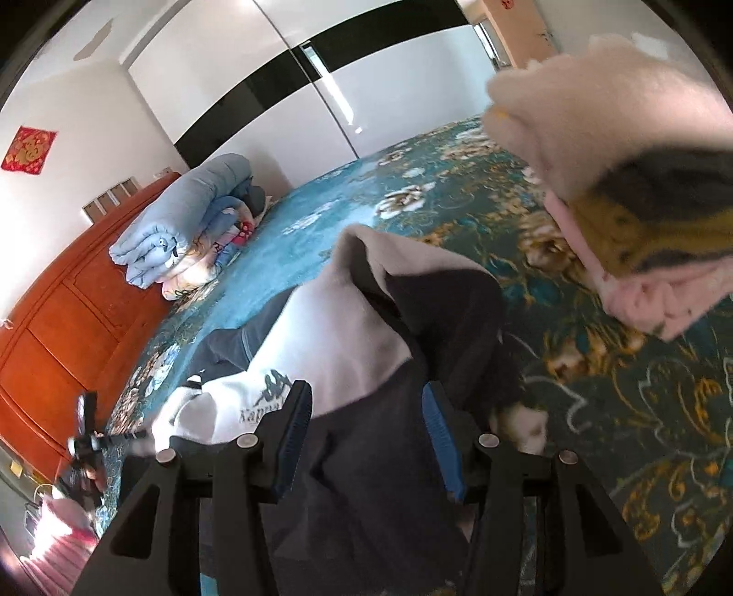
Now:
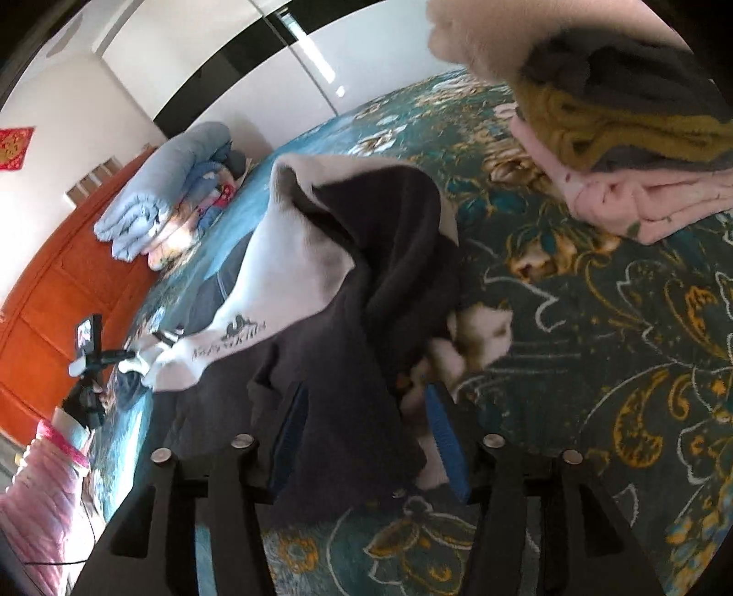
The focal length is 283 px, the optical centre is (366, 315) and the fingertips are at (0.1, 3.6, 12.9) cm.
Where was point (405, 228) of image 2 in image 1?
[467, 331]
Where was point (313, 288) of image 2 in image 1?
[363, 371]
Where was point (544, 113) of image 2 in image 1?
[596, 220]
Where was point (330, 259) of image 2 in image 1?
[385, 345]
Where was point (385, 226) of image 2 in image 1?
[447, 325]
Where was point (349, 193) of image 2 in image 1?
[420, 286]
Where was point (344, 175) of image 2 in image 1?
[421, 269]
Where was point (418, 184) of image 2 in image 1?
[487, 291]
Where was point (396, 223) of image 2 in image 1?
[459, 323]
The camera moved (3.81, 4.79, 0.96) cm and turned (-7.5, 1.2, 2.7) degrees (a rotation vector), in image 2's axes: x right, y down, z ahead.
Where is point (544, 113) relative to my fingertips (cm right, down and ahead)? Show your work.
Match in image 1: (596, 220)
Lens distortion: too large to triangulate
Depth ≈ 13.6 cm
Right of the camera ≈ 13.1 cm
Down from the camera ≈ -14.9 cm
Offset = (right, down, depth) - fingertips = (13.1, -14.9, 13.6) - (0.1, 3.6, 12.9) = (13.0, -18.5, 0.7) cm
Between the fingers? no
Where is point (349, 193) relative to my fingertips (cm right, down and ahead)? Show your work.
Match in image 1: (420, 286)
Lens distortion: too large to triangulate
Depth ≈ 19.8 cm
Right of the camera ≈ -1.3 cm
Down from the camera ≈ -9.2 cm
Offset = (right, down, depth) - fingertips = (-1.3, -9.2, 19.8) - (0.1, 3.6, 12.9) = (-1.4, -12.8, 6.9) cm
Between the fingers? no
